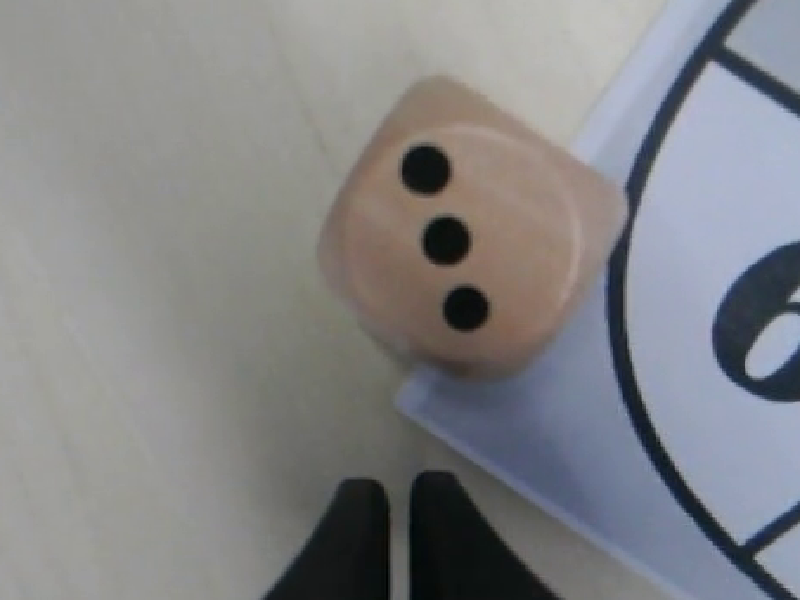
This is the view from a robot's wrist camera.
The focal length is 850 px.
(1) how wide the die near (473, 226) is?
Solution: 3.0 cm
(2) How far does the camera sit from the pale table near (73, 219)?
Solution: 13.3 cm
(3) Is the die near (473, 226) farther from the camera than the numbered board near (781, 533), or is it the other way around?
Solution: The numbered board
